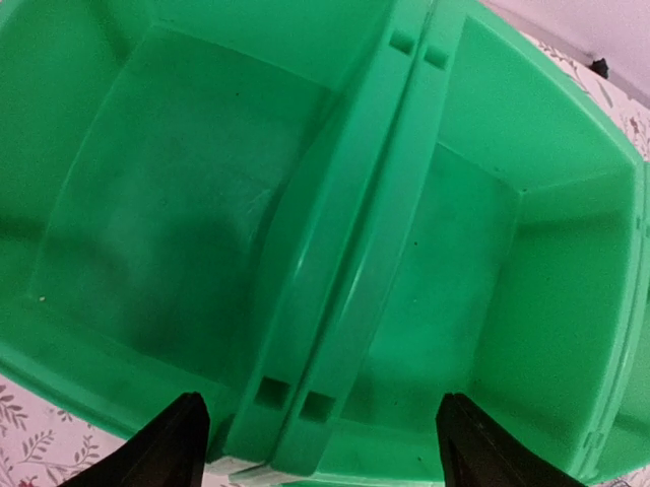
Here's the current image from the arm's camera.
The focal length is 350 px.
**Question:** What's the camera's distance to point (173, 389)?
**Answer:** 11.8 cm

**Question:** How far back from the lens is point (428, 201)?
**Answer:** 16.1 cm

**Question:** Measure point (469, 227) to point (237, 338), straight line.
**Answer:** 12.4 cm

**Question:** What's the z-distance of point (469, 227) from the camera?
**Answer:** 16.6 cm

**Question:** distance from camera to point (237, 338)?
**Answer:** 13.5 cm

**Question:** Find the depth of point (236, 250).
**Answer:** 14.0 cm

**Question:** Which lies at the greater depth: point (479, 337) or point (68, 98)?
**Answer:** point (479, 337)

